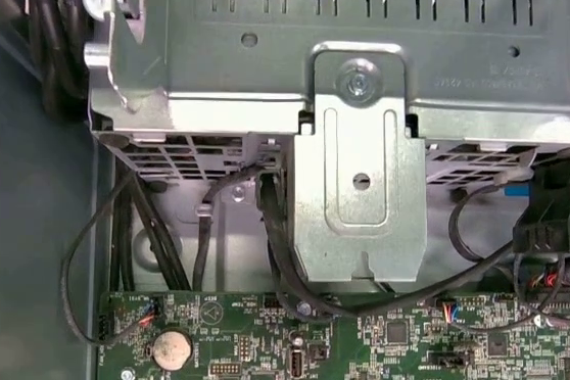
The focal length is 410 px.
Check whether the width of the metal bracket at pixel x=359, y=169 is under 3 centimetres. no
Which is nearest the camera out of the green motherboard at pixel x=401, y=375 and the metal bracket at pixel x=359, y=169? metal bracket
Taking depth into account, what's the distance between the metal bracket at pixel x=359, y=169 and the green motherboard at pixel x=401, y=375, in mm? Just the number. 134
